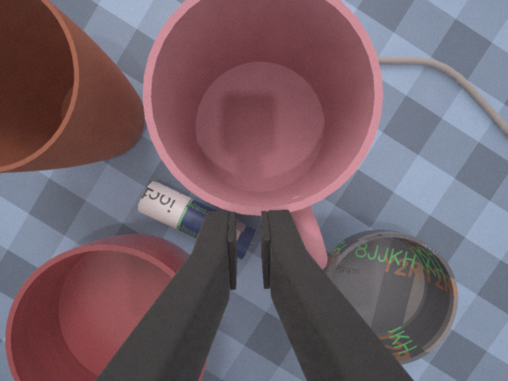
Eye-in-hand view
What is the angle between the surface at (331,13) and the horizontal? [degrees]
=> 90
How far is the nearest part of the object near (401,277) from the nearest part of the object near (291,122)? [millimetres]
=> 16
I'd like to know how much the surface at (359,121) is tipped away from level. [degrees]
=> 90
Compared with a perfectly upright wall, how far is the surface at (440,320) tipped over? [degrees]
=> 2
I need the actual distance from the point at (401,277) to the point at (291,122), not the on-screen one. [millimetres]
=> 122
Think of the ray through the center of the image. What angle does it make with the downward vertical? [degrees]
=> 4
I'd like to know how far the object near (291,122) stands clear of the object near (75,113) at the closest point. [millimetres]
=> 22
